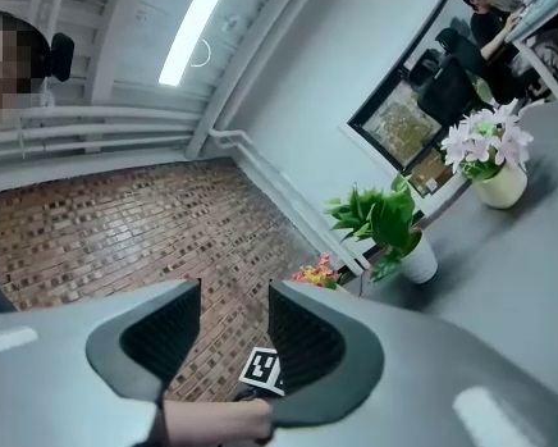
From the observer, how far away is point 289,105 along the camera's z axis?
7.246 feet

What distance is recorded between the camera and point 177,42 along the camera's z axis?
2.794ft

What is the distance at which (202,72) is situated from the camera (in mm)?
1800

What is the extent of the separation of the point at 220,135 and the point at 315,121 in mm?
1165

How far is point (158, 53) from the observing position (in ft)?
3.882

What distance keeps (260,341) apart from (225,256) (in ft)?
2.492

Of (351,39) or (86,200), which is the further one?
(351,39)

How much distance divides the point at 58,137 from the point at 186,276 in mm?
1711

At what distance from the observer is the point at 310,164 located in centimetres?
239.0

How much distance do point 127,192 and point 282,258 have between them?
5.624ft

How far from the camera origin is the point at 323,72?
6.324ft

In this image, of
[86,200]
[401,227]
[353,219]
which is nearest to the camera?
[401,227]

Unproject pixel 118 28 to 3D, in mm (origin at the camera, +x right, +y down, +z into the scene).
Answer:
(-1039, -1319, 614)

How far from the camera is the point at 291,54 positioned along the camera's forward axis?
6.362ft

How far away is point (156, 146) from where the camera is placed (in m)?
1.877

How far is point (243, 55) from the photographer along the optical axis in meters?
1.574

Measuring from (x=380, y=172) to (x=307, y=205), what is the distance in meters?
0.925

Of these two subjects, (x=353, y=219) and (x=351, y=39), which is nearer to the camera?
(x=353, y=219)

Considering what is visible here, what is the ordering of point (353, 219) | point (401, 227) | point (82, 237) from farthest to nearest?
point (82, 237), point (353, 219), point (401, 227)

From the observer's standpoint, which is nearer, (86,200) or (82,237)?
(82,237)

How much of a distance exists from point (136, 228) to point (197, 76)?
6.383ft

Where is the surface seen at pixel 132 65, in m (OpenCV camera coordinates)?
(-1.305, -1.443, 1.090)

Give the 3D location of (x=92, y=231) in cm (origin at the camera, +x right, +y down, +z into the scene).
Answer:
(-128.1, 11.3, 98.8)
